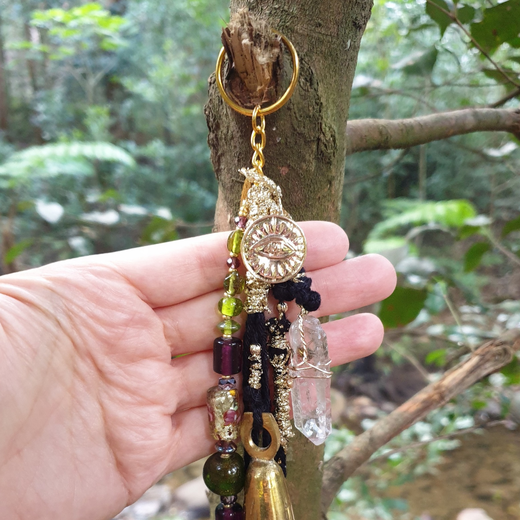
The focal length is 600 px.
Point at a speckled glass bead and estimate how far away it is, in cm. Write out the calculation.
Position in the image: (223, 413)
Endpoints: (220, 388), (226, 440)
Size in pixels = sqrt((226 - 220)**2 + (440 - 388)**2) = 52 px
Physical size ~ 1.7 cm
Depth = focal length * physical size / size in pixels = 600 * 1.7 / 52 = 19.6 cm
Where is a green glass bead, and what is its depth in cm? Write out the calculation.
Position in the image: (224, 474)
Endpoints: (222, 453), (226, 496)
Size in pixels = sqrt((226 - 222)**2 + (496 - 453)**2) = 43 px
Physical size ~ 1.4 cm
Depth = focal length * physical size / size in pixels = 600 * 1.4 / 43 = 19.5 cm
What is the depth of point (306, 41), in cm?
17.6
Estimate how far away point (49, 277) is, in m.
0.193
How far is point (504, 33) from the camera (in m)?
0.227
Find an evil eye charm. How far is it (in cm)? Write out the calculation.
Position in the image: (273, 248)
Endpoints: (273, 283), (274, 214)
Size in pixels = sqrt((274 - 273)**2 + (283 - 214)**2) = 69 px
Physical size ~ 2.2 cm
Depth = focal length * physical size / size in pixels = 600 * 2.2 / 69 = 19.1 cm
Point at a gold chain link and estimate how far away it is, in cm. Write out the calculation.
Position in the image: (254, 141)
Endpoints: (257, 104), (258, 173)
Size in pixels = sqrt((258 - 257)**2 + (173 - 104)**2) = 69 px
Physical size ~ 2.1 cm
Depth = focal length * physical size / size in pixels = 600 * 2.1 / 69 = 18.3 cm
